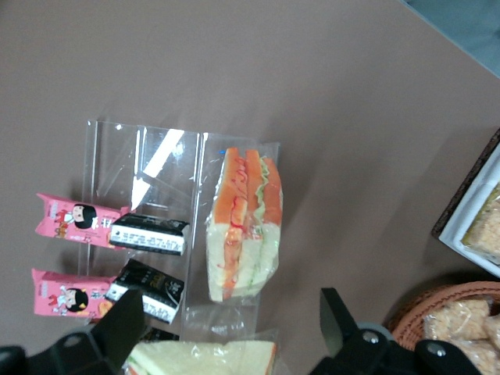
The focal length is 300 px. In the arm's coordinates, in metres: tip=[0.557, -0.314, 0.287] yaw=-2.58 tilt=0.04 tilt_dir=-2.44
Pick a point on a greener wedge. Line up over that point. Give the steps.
Greener wedge: pixel (203, 359)
Where the gripper would land: (236, 253)
Error right in the image ~ -0.036 m
Error up in the image ~ -0.124 m
Image right, in the arm's axes = (cos(yaw), sin(yaw)) = (cos(-2.58), sin(-2.58)) = (-0.846, -0.533)
Image up, in the arm's axes = (-sin(yaw), cos(yaw)) = (0.533, -0.846)
Move = error right * image right + error up * image up = -0.036 * (-0.846, -0.533) + (-0.124) * (0.533, -0.846) = (-0.036, 0.124) m
Goal = tip + move = (0.557, -0.314) + (-0.036, 0.124) = (0.521, -0.190) m
Distance to move = sqrt((-0.036)**2 + 0.124**2) = 0.129 m
Lined up before moving (within 0.02 m)? 0.129 >= 0.02, so no
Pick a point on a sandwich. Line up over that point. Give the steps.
Sandwich: pixel (241, 227)
Where the gripper would land: (236, 253)
Error right in the image ~ 0.005 m
Error up in the image ~ 0.021 m
Image right, in the arm's axes = (cos(yaw), sin(yaw)) = (cos(-2.58), sin(-2.58)) = (-0.846, -0.533)
Image up, in the arm's axes = (-sin(yaw), cos(yaw)) = (0.533, -0.846)
Move = error right * image right + error up * image up = 0.005 * (-0.846, -0.533) + 0.021 * (0.533, -0.846) = (0.007, -0.020) m
Goal = tip + move = (0.557, -0.314) + (0.007, -0.020) = (0.564, -0.334) m
Distance to move = sqrt(0.007**2 + (-0.020)**2) = 0.021 m
Lined up before moving (within 0.02 m)? 0.021 >= 0.02, so no
